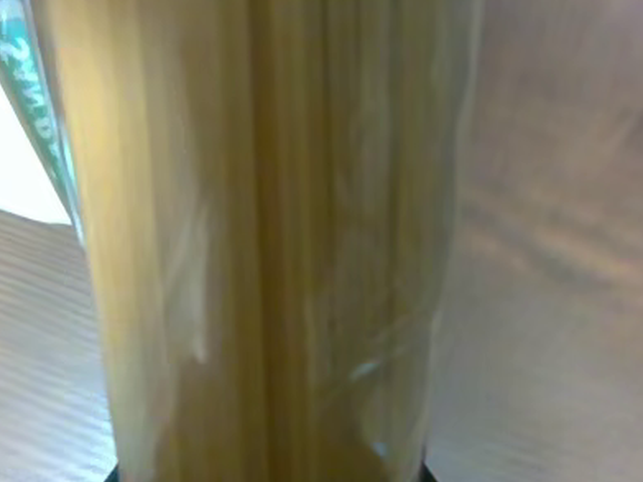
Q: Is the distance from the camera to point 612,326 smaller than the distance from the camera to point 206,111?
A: nope
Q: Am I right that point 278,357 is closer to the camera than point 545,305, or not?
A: yep
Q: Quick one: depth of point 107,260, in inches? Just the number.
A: 2.7
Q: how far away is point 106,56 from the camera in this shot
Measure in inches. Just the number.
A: 2.4
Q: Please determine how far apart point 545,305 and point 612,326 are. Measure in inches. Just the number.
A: 1.2
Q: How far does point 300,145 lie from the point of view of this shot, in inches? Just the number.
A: 2.6
